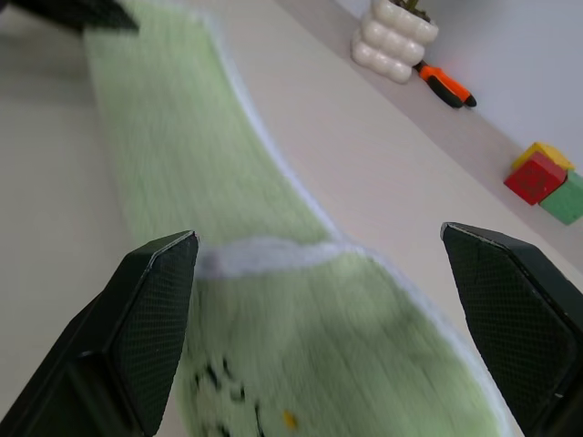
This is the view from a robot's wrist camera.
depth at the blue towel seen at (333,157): Not in the image
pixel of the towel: (229,181)
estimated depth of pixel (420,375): 4.4 inches
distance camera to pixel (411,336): 4.7 inches
